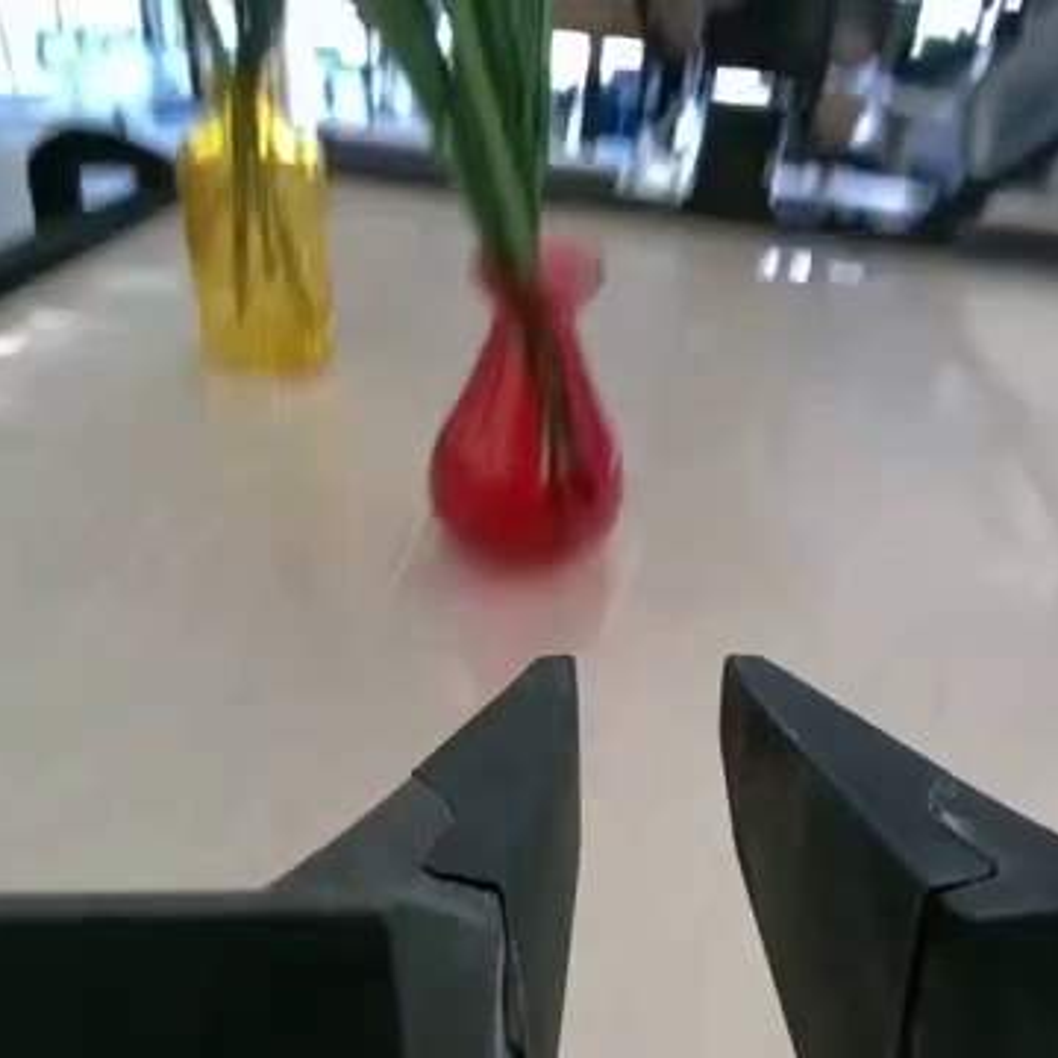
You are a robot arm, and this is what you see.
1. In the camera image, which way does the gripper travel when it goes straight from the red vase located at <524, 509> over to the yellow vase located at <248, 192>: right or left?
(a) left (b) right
(a) left
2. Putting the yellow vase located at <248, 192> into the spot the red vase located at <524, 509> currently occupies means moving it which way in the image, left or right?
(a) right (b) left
(a) right
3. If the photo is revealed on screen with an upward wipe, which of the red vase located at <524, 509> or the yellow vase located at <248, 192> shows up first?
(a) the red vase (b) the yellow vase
(a) the red vase
